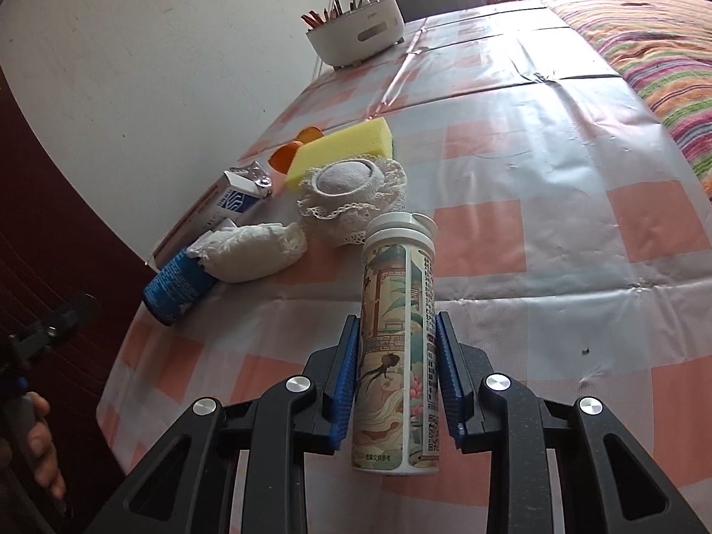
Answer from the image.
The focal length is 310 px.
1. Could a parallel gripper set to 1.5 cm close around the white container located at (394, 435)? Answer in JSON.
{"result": false}
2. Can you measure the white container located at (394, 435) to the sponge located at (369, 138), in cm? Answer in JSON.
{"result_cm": 22.1}
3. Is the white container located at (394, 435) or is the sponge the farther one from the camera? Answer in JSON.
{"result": "sponge"}
